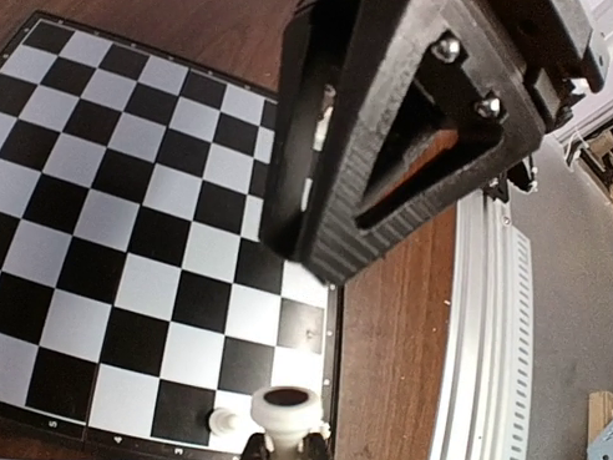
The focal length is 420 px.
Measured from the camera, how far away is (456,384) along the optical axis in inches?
12.46

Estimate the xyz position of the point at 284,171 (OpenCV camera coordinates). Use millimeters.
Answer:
(-6, -17, 121)

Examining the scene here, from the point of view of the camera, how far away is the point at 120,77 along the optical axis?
0.860ft

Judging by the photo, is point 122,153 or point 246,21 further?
point 246,21

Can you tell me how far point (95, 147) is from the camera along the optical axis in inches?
9.11

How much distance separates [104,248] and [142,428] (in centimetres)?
9.8

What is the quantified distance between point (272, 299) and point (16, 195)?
6.40 inches

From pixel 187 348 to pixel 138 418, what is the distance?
4.6 cm

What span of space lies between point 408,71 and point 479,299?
0.333m

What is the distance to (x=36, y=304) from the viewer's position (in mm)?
180

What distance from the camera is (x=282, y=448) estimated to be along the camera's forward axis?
8.2cm

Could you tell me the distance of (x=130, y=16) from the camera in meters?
0.313

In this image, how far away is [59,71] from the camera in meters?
0.239

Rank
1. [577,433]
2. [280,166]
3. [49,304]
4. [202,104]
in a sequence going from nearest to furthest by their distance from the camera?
[280,166]
[49,304]
[202,104]
[577,433]

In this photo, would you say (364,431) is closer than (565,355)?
Yes

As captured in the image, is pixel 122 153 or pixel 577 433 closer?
pixel 122 153

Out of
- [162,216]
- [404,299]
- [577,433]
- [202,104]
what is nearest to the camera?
[162,216]

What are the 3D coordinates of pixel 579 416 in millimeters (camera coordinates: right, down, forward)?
(322, 215, 388)

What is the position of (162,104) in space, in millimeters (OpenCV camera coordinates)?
(-99, -88, 271)

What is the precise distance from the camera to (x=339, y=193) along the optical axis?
9.7 cm

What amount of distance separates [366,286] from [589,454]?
1.017 feet

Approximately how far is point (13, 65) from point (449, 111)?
0.274 meters

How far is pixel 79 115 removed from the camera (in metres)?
0.235
